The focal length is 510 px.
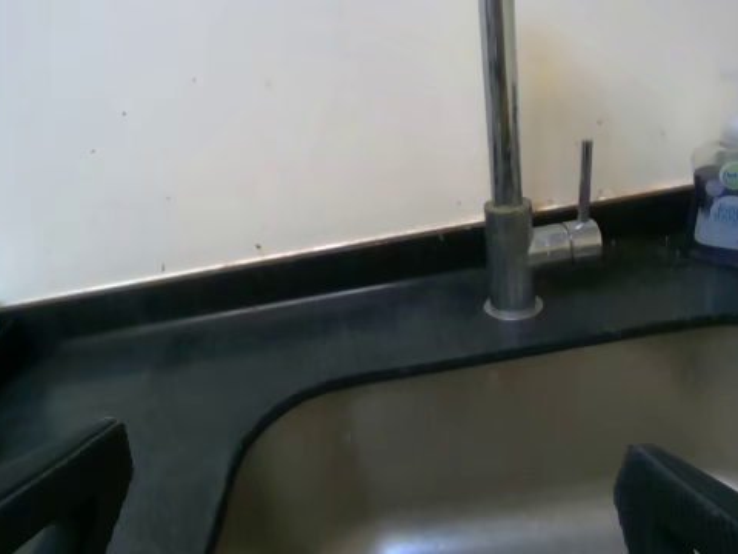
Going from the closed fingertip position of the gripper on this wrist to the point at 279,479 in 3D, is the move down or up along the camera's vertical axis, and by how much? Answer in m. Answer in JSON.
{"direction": "down", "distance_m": 0.111}

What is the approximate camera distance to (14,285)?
0.507 m

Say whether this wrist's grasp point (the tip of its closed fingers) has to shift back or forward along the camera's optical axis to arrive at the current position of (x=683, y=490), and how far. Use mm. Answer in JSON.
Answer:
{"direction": "back", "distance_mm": 21}

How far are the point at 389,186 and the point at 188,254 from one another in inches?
8.21

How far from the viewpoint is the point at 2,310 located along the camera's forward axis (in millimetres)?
498

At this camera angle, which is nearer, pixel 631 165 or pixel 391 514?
pixel 391 514

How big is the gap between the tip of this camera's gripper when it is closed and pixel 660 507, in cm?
5.1

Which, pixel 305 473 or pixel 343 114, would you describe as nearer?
pixel 305 473

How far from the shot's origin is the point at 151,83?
0.434 m

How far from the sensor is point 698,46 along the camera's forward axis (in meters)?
0.437

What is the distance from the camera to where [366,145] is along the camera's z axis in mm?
458

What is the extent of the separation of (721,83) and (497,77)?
24.5 cm

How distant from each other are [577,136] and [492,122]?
0.138 metres

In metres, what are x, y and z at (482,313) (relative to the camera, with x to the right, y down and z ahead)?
(0.094, 0.030, 0.416)

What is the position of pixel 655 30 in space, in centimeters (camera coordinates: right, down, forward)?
(24.7, -21.3, 43.0)

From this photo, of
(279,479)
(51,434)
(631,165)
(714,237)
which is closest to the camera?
(279,479)

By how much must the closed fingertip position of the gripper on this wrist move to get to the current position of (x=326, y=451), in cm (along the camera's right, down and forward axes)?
(-3.2, 9.8, 27.4)

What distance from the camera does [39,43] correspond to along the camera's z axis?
42.0 cm

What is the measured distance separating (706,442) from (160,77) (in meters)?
0.523

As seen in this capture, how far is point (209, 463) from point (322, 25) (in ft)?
1.146

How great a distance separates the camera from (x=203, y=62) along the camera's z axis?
1.404 ft

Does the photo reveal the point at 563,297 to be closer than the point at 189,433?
No

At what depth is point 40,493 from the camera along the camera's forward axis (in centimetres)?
7.2

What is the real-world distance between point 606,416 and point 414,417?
0.478ft

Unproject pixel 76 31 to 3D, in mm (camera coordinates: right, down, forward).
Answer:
(-242, -203, 417)

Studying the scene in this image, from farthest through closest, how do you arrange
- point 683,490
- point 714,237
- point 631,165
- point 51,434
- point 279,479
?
point 631,165 → point 714,237 → point 51,434 → point 279,479 → point 683,490

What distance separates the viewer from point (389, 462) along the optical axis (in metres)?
0.391
